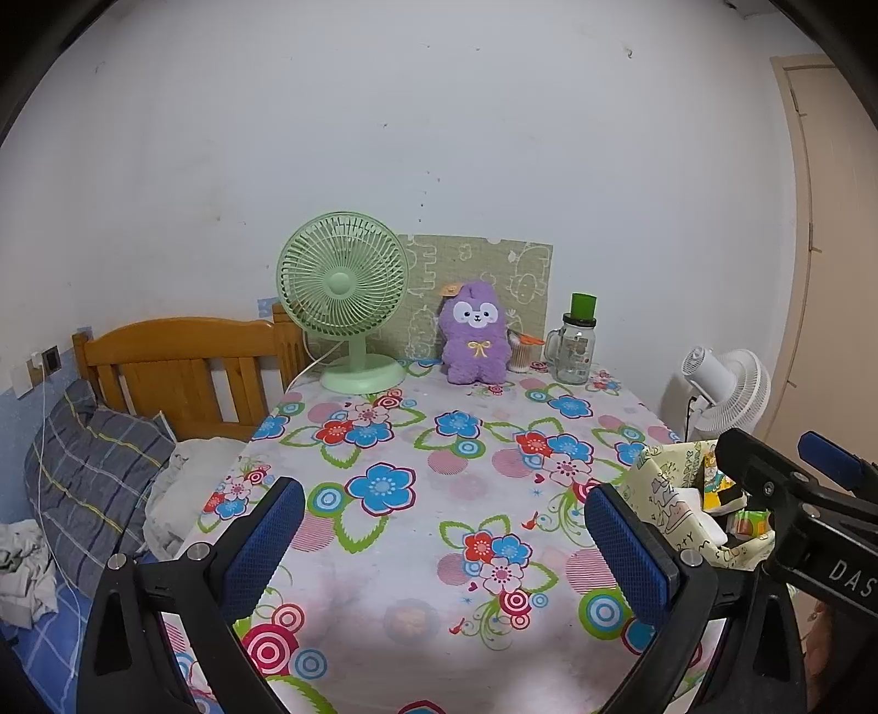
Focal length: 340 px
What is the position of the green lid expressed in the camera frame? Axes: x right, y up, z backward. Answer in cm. (27.7, 16.1, -62.6)
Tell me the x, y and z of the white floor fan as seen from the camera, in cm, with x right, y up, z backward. (77.6, 0.2, -65.5)
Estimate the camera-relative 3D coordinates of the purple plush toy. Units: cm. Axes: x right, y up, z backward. (6.6, 6.4, -64.9)
